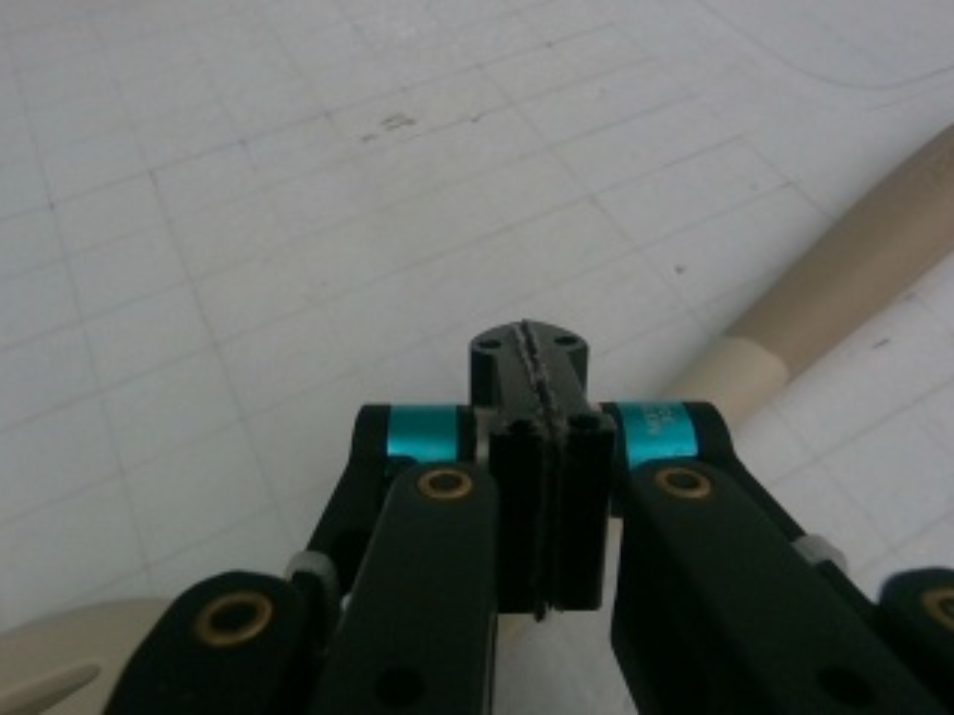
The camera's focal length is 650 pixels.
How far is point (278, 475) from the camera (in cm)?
12.1
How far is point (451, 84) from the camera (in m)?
0.183
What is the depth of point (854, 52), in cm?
19.3
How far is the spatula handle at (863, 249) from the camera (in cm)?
14.4
